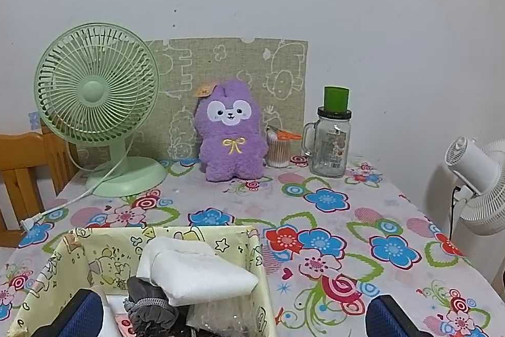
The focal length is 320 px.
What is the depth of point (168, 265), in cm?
23.7
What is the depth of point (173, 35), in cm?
63.0
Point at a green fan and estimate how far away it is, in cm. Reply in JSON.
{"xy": [95, 77], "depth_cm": 44.3}
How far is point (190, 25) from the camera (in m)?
0.62
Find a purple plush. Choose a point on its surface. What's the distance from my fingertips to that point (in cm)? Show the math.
Where the fingertips would meet: pixel (231, 284), depth ≈ 13.1 cm
Purple plush: pixel (227, 119), depth ≈ 62.9 cm
Ahead = object depth - fingertip depth = 62.9 - 13.1 = 49.8 cm
Right of the fingertips ≈ -0.9 cm
Down from the fingertips ≈ -20.1 cm
Total distance = √(ahead² + right² + down²) = √(49.8² + (-0.9)² + (-20.1)²) = 53.7 cm
